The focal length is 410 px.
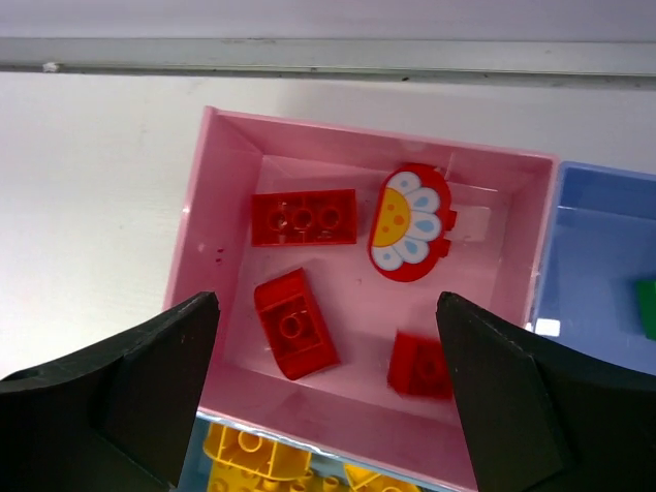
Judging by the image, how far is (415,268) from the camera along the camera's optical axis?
0.21 meters

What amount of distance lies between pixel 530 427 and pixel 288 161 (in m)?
0.22

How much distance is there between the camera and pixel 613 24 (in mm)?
232

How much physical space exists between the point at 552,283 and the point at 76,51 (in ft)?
1.25

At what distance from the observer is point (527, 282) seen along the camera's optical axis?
0.574 feet

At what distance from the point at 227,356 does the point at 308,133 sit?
152mm

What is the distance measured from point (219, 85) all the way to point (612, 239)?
0.27 m

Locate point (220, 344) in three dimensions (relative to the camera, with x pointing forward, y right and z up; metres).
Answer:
(0.259, -0.069, -0.063)

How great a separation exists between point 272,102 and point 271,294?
0.421 ft

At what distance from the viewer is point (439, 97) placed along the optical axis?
0.25m

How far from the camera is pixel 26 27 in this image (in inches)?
12.79

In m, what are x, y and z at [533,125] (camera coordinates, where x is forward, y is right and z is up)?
(0.242, 0.123, 0.072)

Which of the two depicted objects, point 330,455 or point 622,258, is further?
point 622,258

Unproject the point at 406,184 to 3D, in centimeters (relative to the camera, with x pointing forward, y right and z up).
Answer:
(21.8, 4.2, 3.3)

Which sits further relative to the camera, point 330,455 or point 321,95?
point 321,95

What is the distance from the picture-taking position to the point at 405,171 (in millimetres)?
220

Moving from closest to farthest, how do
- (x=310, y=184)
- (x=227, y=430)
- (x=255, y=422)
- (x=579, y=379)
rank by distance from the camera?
1. (x=579, y=379)
2. (x=255, y=422)
3. (x=227, y=430)
4. (x=310, y=184)

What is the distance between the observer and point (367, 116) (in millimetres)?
261

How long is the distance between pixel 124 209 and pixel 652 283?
1.077 ft

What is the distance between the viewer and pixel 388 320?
24.8 centimetres

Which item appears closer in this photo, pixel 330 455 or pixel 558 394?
pixel 558 394

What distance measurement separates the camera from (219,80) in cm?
28.2

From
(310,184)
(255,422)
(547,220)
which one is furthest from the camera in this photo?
(310,184)
